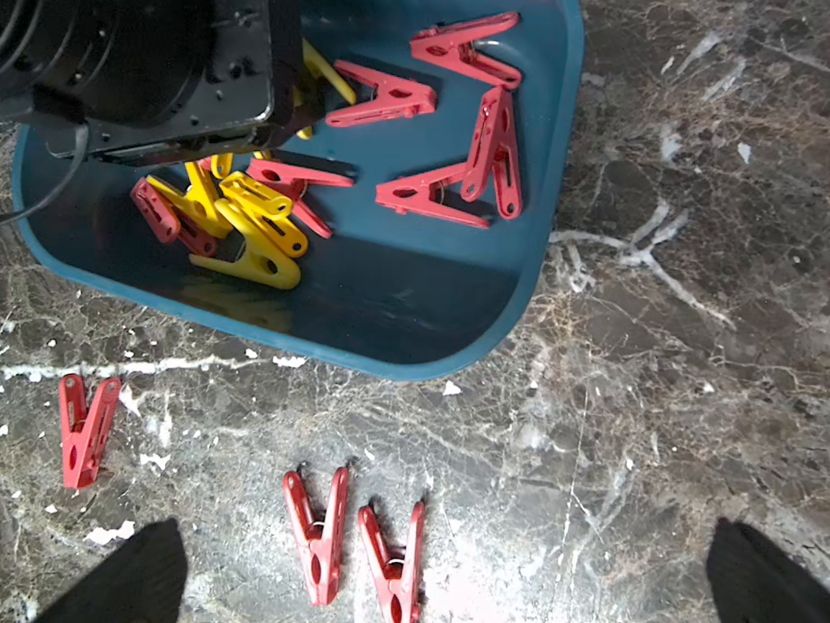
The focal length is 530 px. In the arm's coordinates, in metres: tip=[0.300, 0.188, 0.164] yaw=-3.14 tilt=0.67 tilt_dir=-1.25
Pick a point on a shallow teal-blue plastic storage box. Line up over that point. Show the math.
Shallow teal-blue plastic storage box: at (415, 292)
Spot straight below the gripper: (526, 419)
Gap right in the picture ≈ -0.051 m
Gap up in the picture ≈ 0.054 m
Picture right, in the arm's axes = (cos(yaw), sin(yaw)) = (cos(-3.14), sin(-3.14)) = (-1.000, -0.002)
Picture up, in the arm's axes = (-sin(yaw), cos(yaw)) = (0.002, -1.000)
Move = gap right × picture right + gap up × picture up = -0.051 × (-1.000, -0.002) + 0.054 × (0.002, -1.000) = (0.051, -0.054) m
New position = tip + move = (0.300, 0.188) + (0.051, -0.054) = (0.351, 0.134) m
Distance to move = √(0.051² + (-0.054)²) = 0.074 m
Already lined up (within 0.02 m)? 0.074 ≥ 0.02, so no
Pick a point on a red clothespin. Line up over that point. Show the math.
Red clothespin: at (442, 44)
Spot straight below the gripper: (526, 419)
Gap right in the picture ≈ -0.034 m
Gap up in the picture ≈ 0.162 m
Picture right, in the arm's axes = (cos(yaw), sin(yaw)) = (cos(-3.14), sin(-3.14)) = (-1.000, -0.002)
Picture up, in the arm's axes = (-sin(yaw), cos(yaw)) = (0.002, -1.000)
Move = gap right × picture right + gap up × picture up = -0.034 × (-1.000, -0.002) + 0.162 × (0.002, -1.000) = (0.034, -0.162) m
New position = tip + move = (0.300, 0.188) + (0.034, -0.162) = (0.334, 0.026) m
Distance to move = √(0.034² + (-0.162)²) = 0.166 m
Already lined up (within 0.02 m)? 0.166 ≥ 0.02, so no
